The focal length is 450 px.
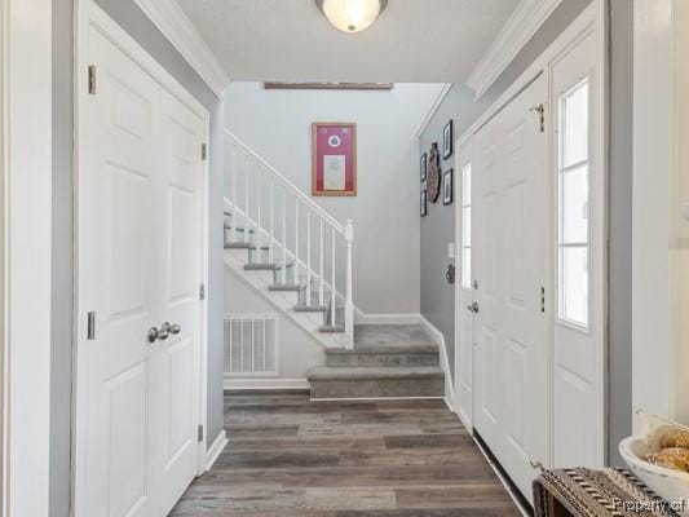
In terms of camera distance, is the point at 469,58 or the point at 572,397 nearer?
the point at 572,397

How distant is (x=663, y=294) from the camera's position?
109cm

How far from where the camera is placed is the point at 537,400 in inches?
77.8

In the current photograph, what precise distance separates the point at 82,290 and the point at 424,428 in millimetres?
2403

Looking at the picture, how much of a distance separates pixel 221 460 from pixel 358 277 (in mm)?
2796

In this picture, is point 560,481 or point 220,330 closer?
point 560,481

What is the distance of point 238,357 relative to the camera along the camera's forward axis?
387 cm

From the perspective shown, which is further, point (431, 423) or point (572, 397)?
point (431, 423)

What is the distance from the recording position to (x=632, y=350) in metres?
1.24

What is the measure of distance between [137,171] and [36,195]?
627mm

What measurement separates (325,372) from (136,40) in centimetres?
269

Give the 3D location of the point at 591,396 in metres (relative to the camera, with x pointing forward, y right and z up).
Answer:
(1.52, 0.85, -0.47)

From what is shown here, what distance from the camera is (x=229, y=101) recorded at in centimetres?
501

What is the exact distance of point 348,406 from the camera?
137 inches

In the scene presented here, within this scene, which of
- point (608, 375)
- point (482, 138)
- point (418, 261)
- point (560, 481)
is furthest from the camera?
point (418, 261)

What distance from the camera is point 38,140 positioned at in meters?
1.15

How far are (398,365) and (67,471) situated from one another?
280cm

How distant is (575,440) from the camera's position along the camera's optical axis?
1.65 meters

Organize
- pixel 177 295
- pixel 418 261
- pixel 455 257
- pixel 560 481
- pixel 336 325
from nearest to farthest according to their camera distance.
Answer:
pixel 560 481
pixel 177 295
pixel 455 257
pixel 336 325
pixel 418 261

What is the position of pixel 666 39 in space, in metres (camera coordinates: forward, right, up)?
(1.07, 0.78, 0.53)

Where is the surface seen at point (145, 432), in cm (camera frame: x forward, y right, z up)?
(184, -81, -71)

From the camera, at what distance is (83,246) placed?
1.40 metres

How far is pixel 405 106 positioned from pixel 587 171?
12.3ft
